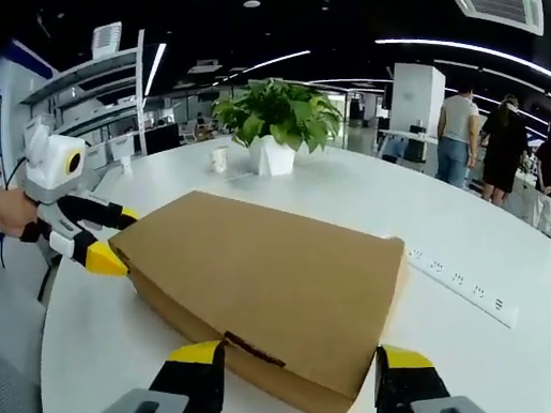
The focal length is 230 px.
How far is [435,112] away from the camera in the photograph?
418.8 cm

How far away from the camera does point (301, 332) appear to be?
107mm

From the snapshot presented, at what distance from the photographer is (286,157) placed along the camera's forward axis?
2.269 feet

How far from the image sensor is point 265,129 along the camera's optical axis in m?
0.599

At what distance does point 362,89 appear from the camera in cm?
560.1

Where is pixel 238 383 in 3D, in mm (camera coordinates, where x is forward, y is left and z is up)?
(156, 39, -156)

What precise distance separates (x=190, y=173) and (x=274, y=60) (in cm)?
602.9

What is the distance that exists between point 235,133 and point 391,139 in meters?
4.055

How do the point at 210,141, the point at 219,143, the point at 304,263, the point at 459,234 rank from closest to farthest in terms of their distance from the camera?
the point at 304,263 < the point at 459,234 < the point at 219,143 < the point at 210,141

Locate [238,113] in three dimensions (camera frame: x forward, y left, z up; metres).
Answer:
(0.615, 0.112, 0.271)

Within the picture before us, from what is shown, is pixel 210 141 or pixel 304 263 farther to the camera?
pixel 210 141

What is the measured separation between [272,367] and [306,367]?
2.0cm

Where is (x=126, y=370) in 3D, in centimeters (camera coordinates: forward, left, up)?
(15.3, 16.7, -16.2)

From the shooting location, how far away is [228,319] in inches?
4.64

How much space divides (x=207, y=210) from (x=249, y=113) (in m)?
0.425

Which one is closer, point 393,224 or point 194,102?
point 393,224

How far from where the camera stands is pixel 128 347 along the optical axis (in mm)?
182

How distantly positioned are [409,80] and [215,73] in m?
5.460

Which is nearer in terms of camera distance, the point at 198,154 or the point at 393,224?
the point at 393,224

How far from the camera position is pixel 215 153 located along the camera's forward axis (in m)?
0.750

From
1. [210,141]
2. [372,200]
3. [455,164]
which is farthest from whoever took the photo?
[455,164]

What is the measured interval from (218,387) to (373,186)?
0.634 m

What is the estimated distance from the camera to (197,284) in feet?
0.482
